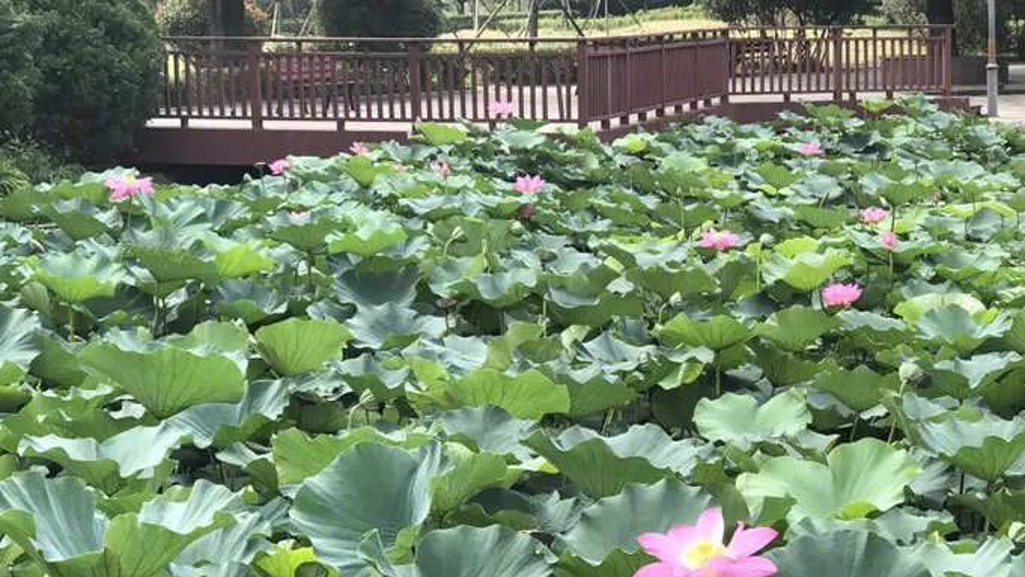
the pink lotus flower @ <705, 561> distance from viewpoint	3.63 meters
